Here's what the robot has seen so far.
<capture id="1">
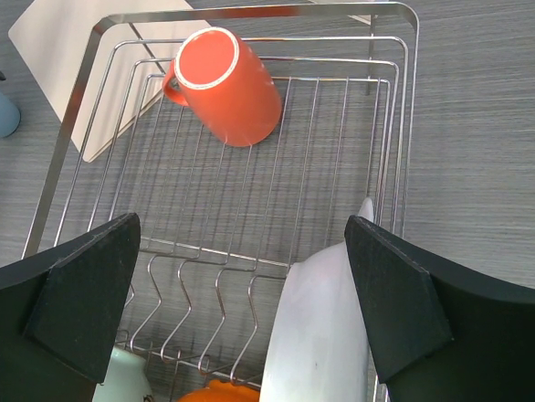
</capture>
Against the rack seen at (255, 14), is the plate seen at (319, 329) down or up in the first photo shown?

down

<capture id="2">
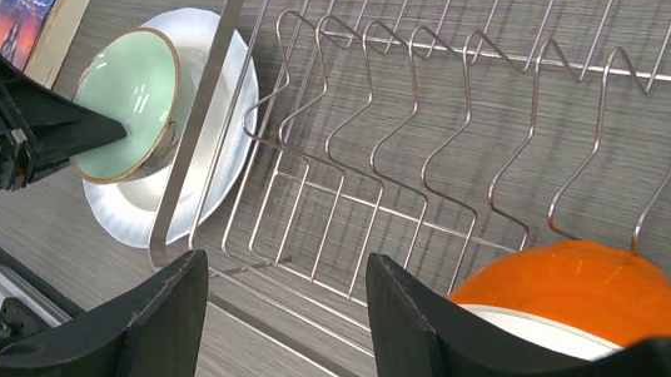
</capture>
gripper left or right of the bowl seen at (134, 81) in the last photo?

right

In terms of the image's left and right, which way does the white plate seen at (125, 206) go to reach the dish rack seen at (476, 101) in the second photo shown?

right

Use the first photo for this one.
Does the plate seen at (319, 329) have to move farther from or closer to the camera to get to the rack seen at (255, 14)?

farther

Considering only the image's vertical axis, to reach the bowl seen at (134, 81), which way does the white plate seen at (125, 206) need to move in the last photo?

up

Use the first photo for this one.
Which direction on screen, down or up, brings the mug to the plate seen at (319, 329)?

down

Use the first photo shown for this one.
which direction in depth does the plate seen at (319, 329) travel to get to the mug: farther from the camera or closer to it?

farther

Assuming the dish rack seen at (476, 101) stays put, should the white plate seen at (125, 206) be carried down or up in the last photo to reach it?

up

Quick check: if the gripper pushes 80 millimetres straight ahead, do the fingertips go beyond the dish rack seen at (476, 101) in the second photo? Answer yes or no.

No.

